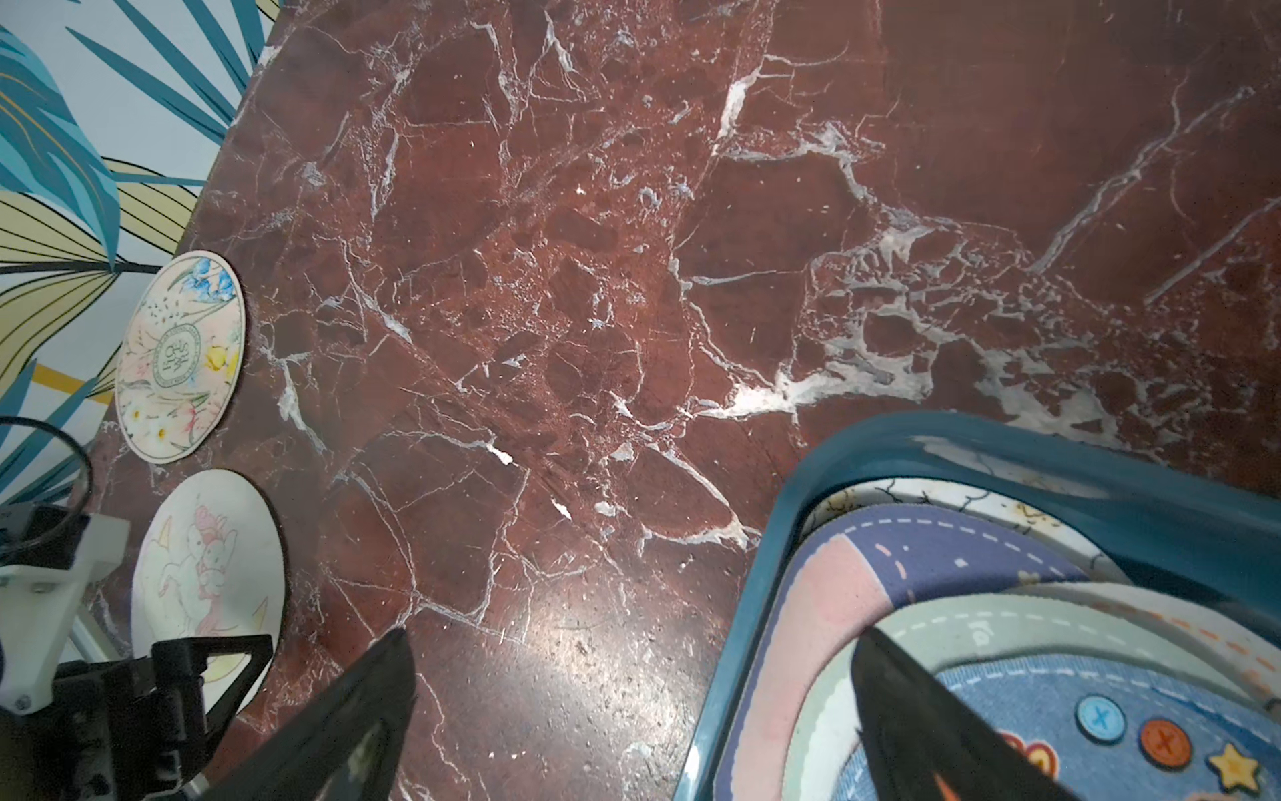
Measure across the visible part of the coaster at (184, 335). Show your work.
Actual size ≈ 18.0 cm
Edges: (163, 463), (198, 251)
Size in pixels = sqrt((198 - 163)^2 + (463 - 251)^2) = 215 px
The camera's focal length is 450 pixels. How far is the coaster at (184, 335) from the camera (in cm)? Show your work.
Distance = focal length * actual size / size in pixels = 450 * 18.0 / 215 = 37.7 cm
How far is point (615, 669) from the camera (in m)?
0.245
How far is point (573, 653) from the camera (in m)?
0.253
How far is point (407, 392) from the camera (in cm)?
31.5
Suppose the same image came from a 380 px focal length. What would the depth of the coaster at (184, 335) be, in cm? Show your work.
Distance = focal length * actual size / size in pixels = 380 * 18.0 / 215 = 31.8 cm
